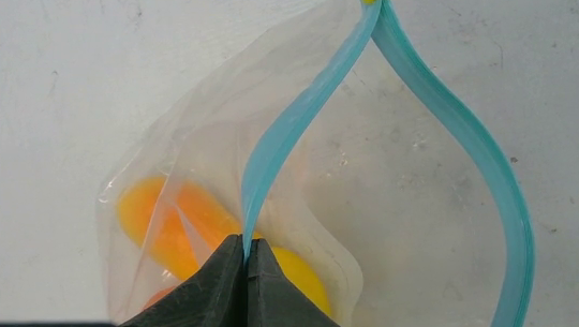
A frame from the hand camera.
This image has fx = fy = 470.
i need the depth for the spot at pixel x=565, y=286 approx. 29.1 centimetres
Which one is less deep in the scene, the spot at pixel x=10, y=50 or the spot at pixel x=399, y=146? the spot at pixel x=399, y=146
Is the spot at pixel x=75, y=114 in excess of 90 centimetres from the lens? True or false? false
Figure out whether the spot at pixel x=288, y=268 or the spot at pixel x=98, y=184 is nearer the camera. the spot at pixel x=288, y=268
